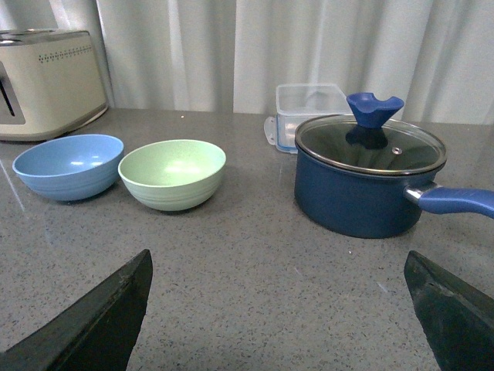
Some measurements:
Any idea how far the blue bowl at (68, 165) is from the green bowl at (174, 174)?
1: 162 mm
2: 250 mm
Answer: 1
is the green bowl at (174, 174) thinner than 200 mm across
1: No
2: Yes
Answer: 2
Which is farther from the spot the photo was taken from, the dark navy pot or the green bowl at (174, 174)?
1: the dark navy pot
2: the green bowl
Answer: 2
